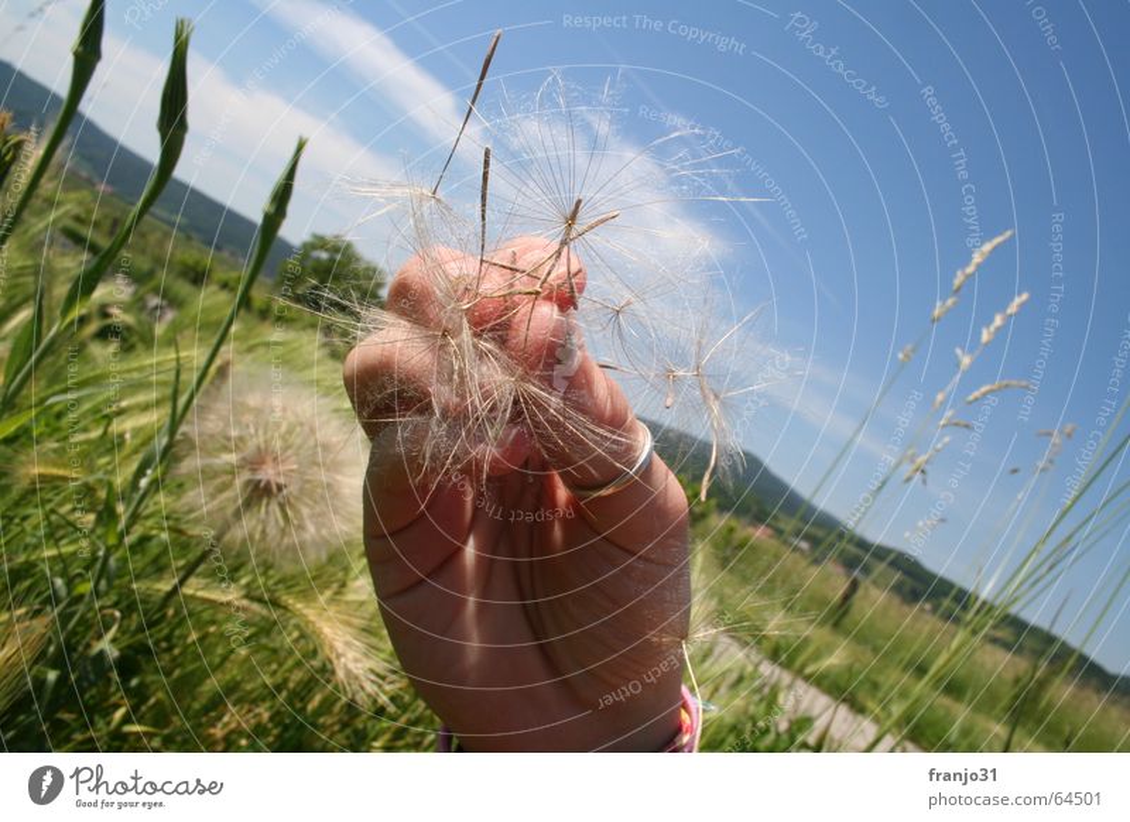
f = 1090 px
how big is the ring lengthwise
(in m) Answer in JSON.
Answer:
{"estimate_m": 0.019}
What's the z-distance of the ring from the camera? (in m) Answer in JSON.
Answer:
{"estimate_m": 0.226}
